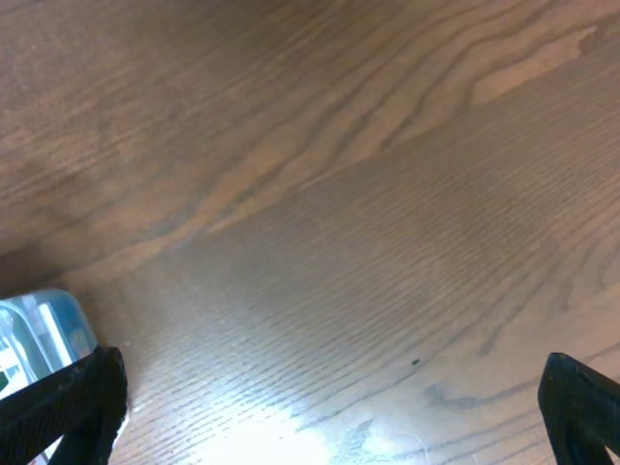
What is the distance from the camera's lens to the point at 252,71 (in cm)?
30.3

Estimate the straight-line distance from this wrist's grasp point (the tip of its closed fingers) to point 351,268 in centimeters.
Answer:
22.1

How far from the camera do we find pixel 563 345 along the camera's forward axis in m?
0.327

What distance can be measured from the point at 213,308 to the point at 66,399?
0.234 meters

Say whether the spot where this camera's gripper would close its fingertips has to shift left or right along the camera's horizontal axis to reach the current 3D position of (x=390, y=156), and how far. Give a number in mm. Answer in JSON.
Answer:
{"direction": "right", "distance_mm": 56}

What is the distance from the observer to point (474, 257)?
0.319 meters

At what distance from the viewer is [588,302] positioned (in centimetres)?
32.7

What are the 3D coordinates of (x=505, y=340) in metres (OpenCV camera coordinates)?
(0.156, 0.086, 0.324)

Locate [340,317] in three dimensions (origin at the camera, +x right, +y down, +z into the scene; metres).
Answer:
(0.023, 0.063, 0.315)

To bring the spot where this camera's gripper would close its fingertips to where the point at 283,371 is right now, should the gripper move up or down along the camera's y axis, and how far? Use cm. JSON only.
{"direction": "down", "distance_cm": 6.9}

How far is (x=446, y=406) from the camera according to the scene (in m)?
0.323

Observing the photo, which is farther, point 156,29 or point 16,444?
point 156,29

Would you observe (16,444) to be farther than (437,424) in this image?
No

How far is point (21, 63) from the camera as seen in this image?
29.3 cm

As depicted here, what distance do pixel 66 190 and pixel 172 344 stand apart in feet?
0.428

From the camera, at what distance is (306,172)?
308mm

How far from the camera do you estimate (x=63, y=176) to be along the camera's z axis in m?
0.298

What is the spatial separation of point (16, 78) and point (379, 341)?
1.037ft

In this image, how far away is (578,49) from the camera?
31.8 cm

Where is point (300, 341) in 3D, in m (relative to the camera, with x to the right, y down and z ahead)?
(-0.007, 0.081, 0.313)

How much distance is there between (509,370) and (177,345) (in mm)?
257

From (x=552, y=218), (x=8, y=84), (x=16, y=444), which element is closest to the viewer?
(x=16, y=444)

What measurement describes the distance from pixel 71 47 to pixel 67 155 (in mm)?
75

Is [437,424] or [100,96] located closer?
[100,96]

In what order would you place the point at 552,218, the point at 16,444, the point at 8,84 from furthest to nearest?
the point at 552,218
the point at 8,84
the point at 16,444

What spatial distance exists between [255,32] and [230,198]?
120 mm

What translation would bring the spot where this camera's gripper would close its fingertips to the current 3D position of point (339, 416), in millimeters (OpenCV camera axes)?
(18, 106, 223)
